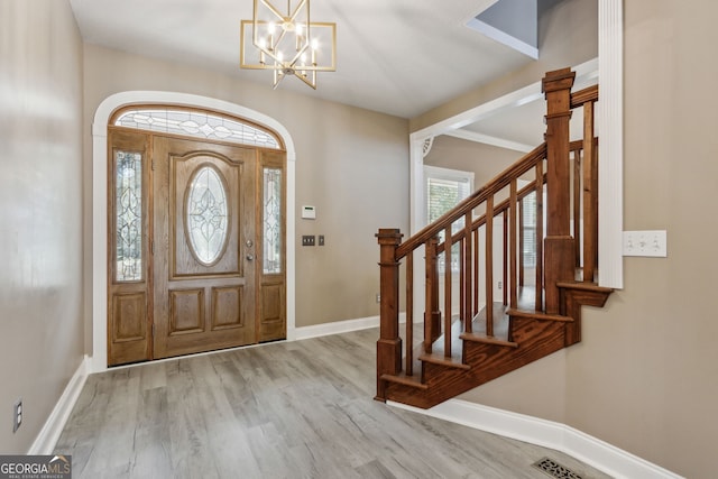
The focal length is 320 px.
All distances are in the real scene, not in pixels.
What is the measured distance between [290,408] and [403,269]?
3.11 m

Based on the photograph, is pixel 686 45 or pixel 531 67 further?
pixel 531 67

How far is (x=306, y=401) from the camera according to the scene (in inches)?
89.7

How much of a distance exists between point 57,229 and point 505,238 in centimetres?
296

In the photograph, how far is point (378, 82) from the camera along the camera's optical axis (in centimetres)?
350

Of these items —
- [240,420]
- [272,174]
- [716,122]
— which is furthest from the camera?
[272,174]

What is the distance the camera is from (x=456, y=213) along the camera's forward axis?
78.8 inches

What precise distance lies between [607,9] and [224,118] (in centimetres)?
323

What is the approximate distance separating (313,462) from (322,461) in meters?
0.05

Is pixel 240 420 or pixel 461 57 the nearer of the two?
pixel 240 420

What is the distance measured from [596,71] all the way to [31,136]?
3.78 meters

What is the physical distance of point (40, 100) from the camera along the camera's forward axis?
67.5 inches

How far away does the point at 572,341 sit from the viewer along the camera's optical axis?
1676 millimetres

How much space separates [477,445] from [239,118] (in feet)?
11.7

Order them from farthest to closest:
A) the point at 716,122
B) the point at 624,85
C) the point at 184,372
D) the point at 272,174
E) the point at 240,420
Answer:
the point at 272,174 > the point at 184,372 > the point at 240,420 > the point at 624,85 > the point at 716,122

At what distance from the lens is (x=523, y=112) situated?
14.3 ft

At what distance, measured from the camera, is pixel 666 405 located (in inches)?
55.3

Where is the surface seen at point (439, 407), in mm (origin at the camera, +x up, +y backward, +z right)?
(-1093, -2068, 521)

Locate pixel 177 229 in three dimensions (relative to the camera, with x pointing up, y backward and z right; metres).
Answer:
(0.10, -3.12, -1.77)

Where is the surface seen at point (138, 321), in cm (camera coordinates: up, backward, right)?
(-76, -295, -204)

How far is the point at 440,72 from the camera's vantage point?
329 centimetres

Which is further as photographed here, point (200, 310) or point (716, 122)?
point (200, 310)

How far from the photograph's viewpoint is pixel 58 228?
2020 millimetres
